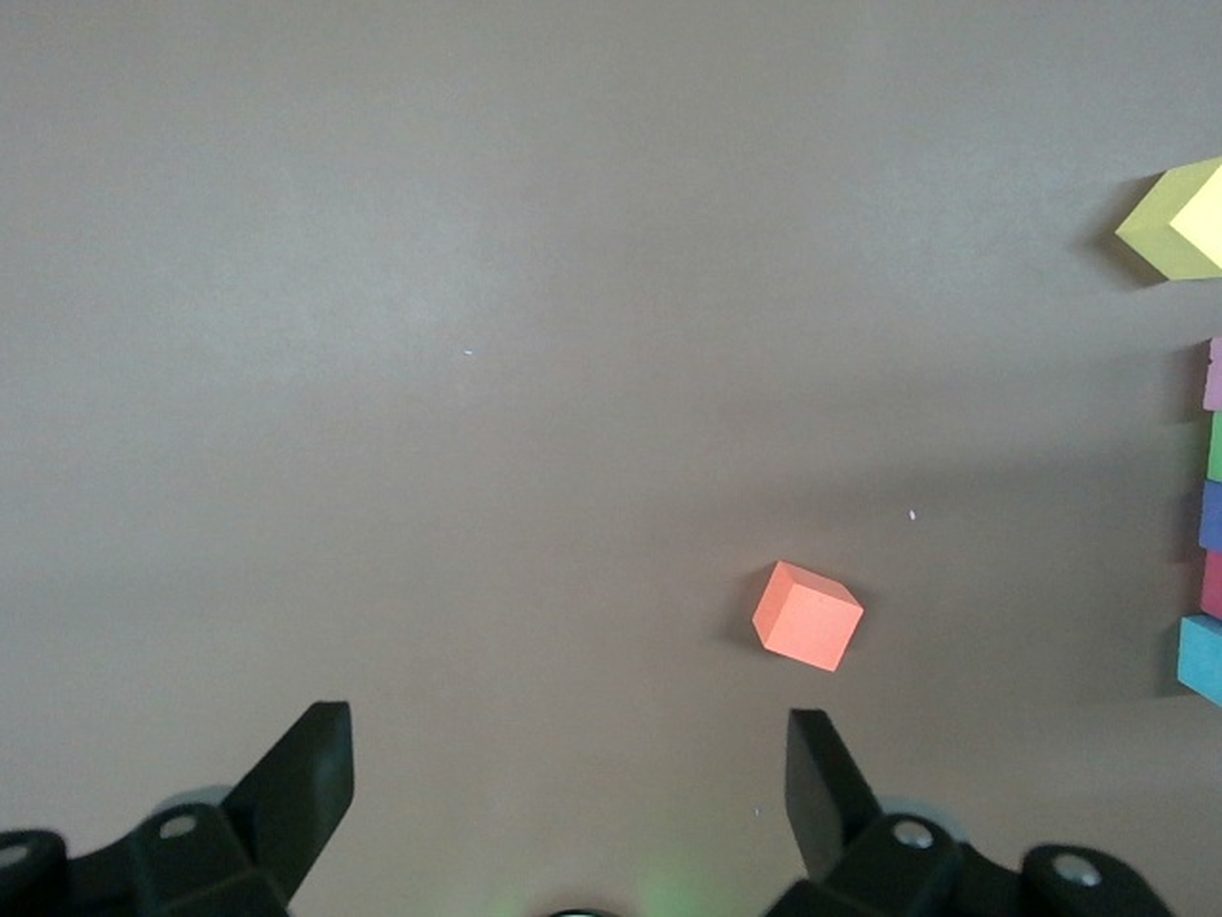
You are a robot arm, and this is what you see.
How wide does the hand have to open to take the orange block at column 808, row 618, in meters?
0.082
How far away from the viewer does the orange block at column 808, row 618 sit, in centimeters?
59.1
